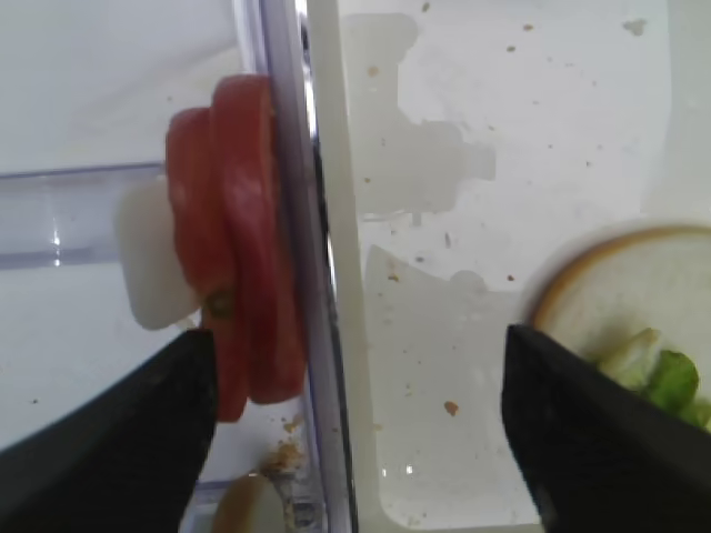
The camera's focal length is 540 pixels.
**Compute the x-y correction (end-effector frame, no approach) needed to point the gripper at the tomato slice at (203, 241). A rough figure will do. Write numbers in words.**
Four centimetres to the left; two centimetres up

